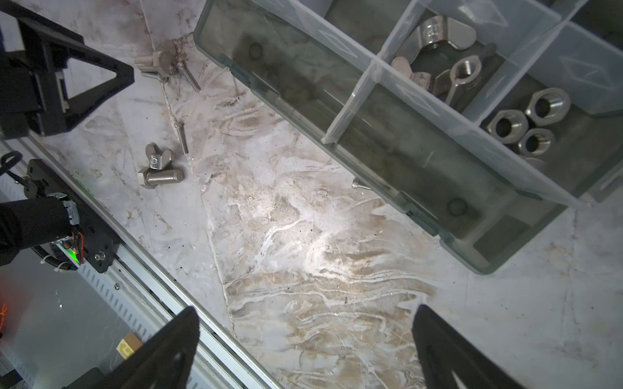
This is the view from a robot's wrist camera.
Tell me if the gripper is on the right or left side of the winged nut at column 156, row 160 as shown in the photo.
right

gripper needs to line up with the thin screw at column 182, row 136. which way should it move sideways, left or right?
left

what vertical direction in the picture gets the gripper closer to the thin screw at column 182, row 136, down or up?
up

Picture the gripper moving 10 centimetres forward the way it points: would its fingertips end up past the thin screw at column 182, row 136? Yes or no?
no

